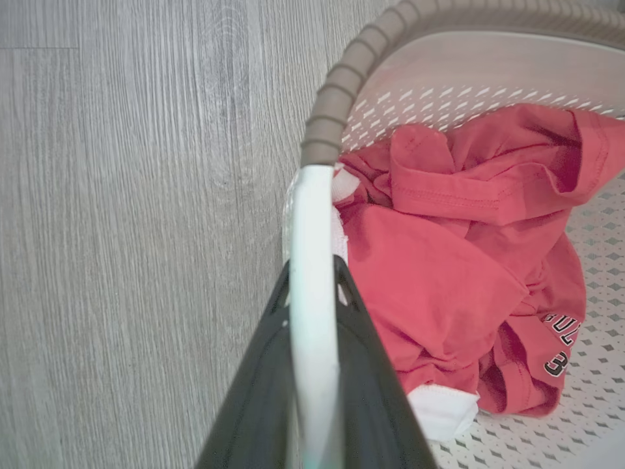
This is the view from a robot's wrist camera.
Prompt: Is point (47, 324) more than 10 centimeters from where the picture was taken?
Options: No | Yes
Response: Yes

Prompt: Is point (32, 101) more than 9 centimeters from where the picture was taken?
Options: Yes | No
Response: Yes

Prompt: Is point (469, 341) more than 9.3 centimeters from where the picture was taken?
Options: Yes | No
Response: Yes

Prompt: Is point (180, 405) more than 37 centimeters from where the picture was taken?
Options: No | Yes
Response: No

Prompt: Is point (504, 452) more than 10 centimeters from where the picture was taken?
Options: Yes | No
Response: Yes

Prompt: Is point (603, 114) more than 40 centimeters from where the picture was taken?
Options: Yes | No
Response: No

